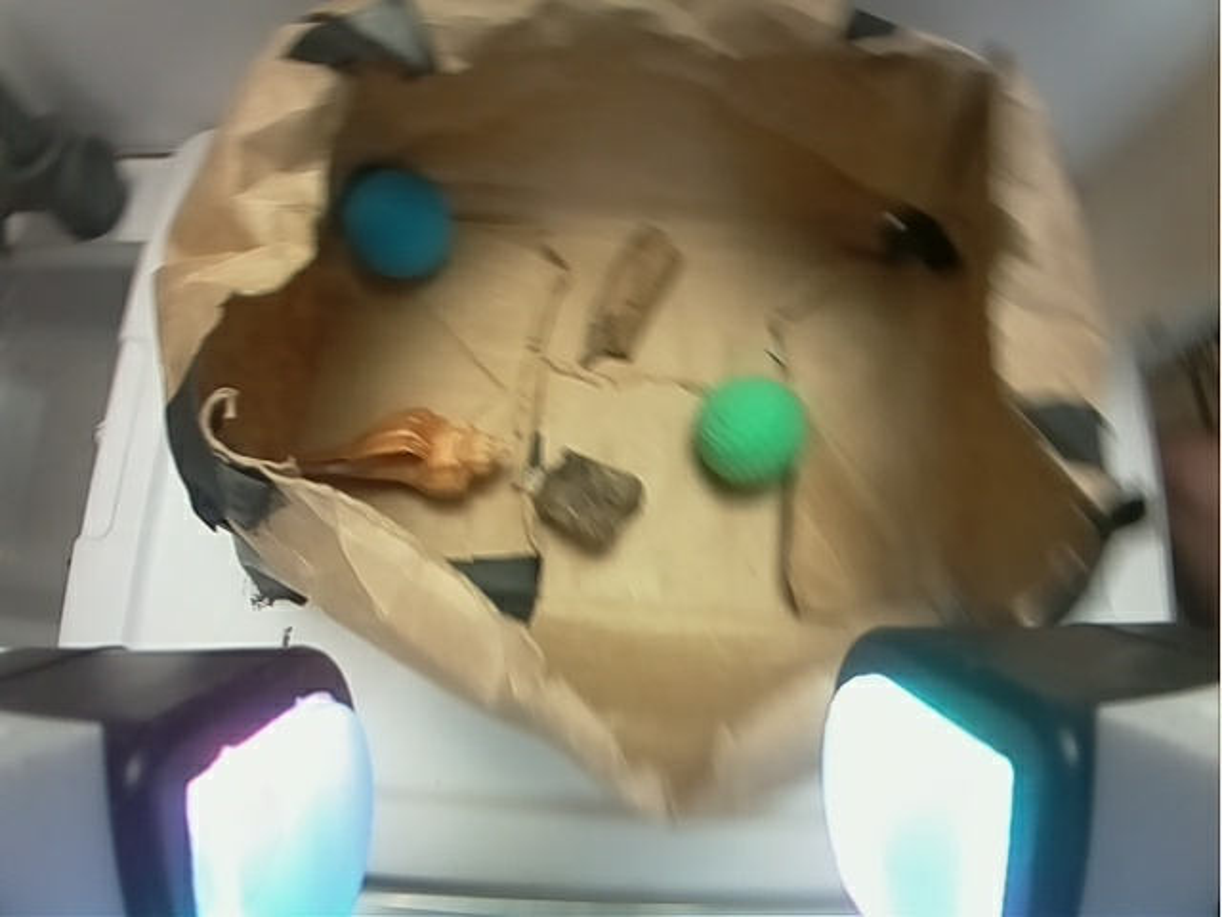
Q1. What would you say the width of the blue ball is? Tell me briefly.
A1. In reality, the blue ball is 1.7 in wide.

